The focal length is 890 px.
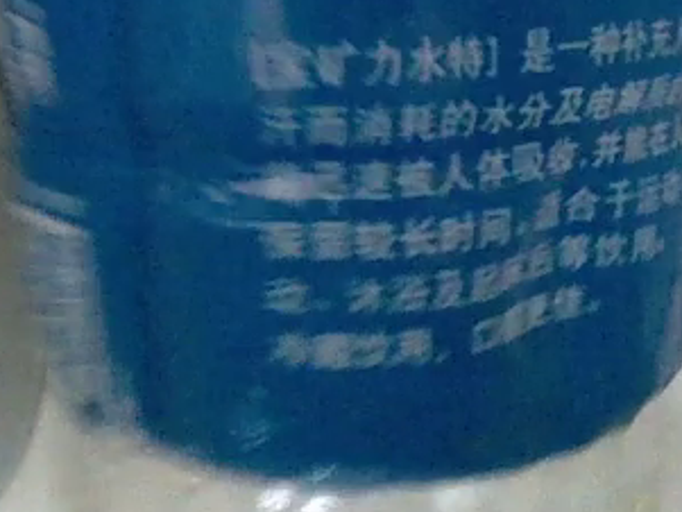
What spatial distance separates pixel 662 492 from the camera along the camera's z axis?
0.13 m

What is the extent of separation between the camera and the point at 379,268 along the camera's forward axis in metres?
0.07

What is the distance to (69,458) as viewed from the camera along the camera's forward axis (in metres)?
0.17

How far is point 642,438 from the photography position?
0.416ft

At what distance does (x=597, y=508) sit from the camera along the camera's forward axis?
0.13 meters
